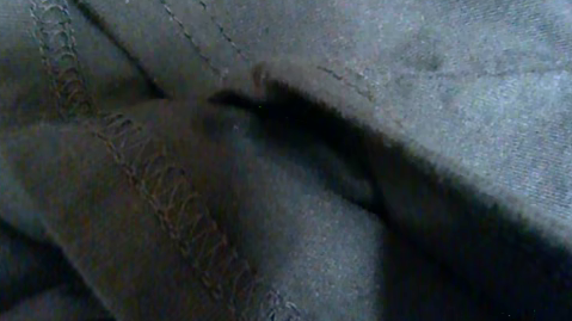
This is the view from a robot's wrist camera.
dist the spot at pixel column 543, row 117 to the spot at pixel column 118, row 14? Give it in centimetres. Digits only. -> 12
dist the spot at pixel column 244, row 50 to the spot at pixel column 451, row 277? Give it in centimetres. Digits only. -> 7
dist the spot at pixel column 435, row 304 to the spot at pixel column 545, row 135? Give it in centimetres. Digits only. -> 7
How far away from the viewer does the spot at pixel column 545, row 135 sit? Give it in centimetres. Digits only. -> 11
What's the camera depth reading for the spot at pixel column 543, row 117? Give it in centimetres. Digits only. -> 11
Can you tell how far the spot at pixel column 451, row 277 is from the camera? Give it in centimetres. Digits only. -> 8
